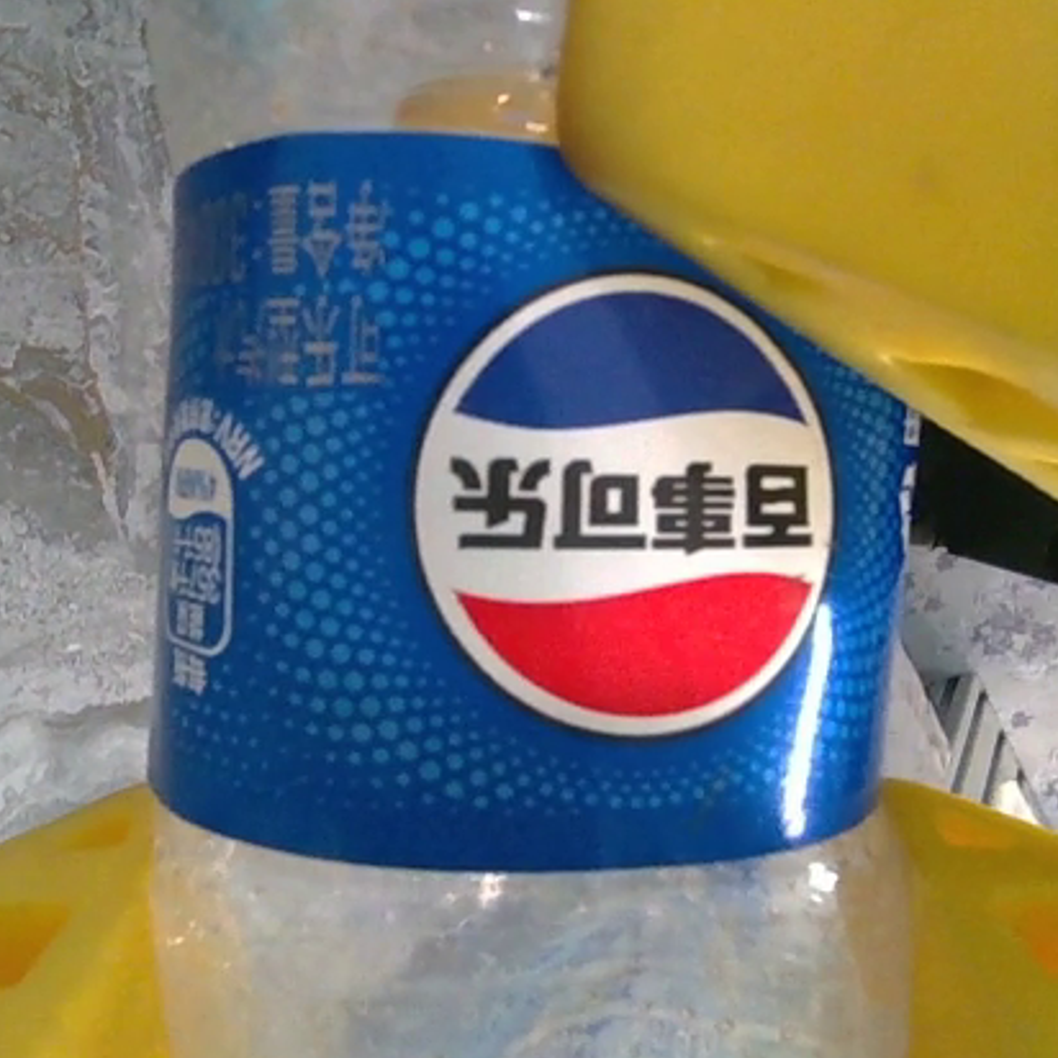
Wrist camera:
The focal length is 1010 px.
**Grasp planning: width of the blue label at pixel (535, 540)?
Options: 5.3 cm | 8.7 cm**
5.3 cm

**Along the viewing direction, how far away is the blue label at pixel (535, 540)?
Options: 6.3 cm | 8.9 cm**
6.3 cm

